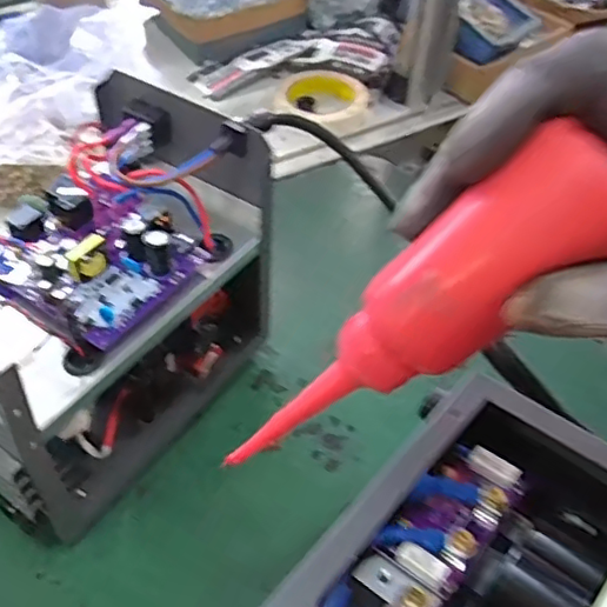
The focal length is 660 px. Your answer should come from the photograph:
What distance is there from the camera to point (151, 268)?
1.369ft

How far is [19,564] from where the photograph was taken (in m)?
0.42

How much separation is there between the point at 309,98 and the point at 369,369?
24.95 inches

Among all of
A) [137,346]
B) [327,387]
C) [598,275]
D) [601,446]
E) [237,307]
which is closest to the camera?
[598,275]

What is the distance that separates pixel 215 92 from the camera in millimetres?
852

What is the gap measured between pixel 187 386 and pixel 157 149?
0.593 ft

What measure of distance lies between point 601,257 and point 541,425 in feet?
0.54

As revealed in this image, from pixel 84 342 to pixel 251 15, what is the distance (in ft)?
2.08

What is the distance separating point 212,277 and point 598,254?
0.28 metres

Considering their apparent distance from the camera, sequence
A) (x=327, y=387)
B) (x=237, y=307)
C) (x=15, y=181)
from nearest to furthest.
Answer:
(x=327, y=387), (x=237, y=307), (x=15, y=181)

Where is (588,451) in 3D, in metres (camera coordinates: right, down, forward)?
(0.141, 0.074, 0.336)

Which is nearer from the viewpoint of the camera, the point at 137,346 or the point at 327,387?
the point at 327,387

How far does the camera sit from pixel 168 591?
419mm

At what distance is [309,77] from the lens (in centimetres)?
83.9

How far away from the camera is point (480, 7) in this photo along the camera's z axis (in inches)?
33.53

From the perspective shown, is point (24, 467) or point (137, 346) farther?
point (137, 346)

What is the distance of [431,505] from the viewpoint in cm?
33.3

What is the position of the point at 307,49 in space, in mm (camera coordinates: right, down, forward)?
(2, -312, 881)

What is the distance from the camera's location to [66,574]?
419 millimetres

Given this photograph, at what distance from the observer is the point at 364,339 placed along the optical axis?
0.23 m

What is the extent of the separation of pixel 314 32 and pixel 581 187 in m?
0.83

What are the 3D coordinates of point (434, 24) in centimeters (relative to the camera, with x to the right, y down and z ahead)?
(14.0, -30.1, 78.7)

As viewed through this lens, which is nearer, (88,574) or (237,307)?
(88,574)
